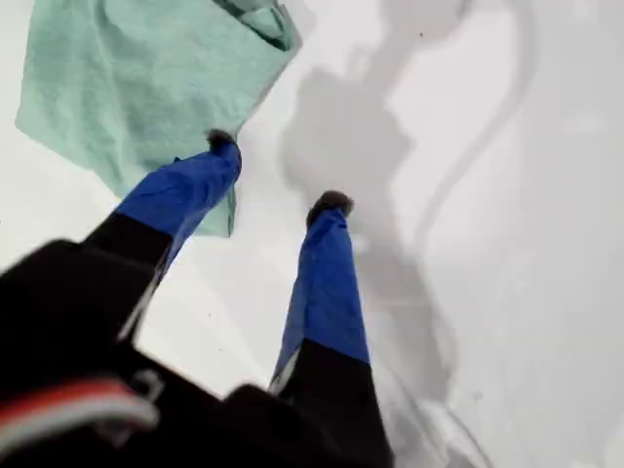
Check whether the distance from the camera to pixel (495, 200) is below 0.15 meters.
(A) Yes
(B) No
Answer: (B)
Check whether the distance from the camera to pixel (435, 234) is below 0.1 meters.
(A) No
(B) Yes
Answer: (A)
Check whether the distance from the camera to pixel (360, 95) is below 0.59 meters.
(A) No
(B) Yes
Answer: (B)
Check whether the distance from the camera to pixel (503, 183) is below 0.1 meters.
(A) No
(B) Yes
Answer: (A)
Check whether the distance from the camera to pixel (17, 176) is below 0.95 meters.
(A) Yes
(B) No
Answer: (A)
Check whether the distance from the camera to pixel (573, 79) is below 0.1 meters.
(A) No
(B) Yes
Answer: (A)
